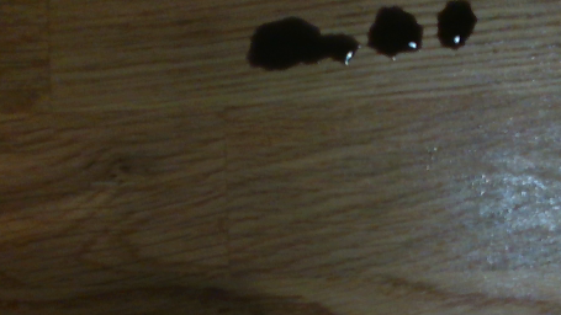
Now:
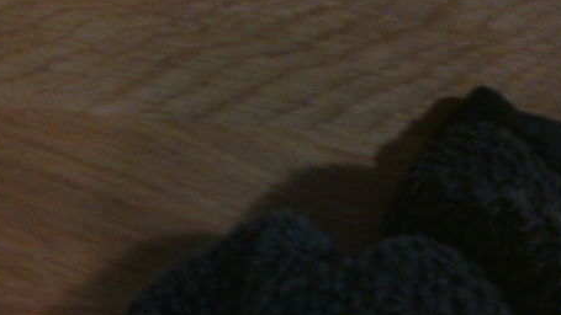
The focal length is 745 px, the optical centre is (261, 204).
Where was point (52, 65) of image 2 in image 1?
out of view
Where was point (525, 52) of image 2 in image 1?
out of view
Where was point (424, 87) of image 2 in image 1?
out of view
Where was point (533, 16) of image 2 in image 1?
out of view
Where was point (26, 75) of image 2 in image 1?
out of view
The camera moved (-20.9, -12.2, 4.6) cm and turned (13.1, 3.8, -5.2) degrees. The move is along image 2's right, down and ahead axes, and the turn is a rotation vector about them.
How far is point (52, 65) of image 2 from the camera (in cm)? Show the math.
Match in image 1: out of view, so can't triangulate
Depth by eye ≈ 19.3 cm
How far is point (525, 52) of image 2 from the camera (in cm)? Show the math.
Match in image 1: out of view, so can't triangulate
Depth by eye ≈ 20.7 cm
